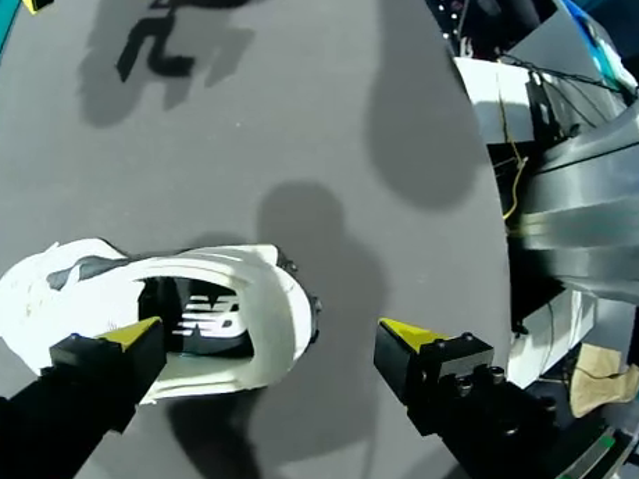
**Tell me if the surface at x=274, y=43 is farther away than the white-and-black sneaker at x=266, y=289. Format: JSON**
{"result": true}

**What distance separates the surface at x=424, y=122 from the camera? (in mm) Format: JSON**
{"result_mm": 262}

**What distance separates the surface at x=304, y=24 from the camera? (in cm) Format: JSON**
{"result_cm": 24.2}

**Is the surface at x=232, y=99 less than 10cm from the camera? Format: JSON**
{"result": false}

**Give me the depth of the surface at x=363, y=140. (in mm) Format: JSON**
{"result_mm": 249}

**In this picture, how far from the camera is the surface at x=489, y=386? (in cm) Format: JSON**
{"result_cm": 6.2}

